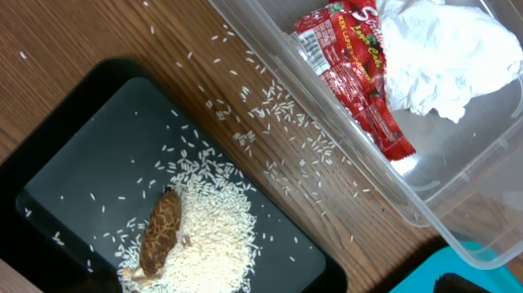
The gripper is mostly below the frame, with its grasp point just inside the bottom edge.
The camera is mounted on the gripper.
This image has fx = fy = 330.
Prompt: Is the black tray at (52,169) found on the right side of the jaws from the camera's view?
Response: nope

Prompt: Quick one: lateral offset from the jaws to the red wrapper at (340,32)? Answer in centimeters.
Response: right by 4.5 centimeters

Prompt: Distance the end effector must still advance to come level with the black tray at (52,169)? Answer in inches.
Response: roughly 7.2 inches

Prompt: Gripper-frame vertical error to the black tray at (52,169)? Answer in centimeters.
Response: down by 5.1 centimeters

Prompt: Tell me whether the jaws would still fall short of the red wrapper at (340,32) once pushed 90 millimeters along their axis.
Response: yep

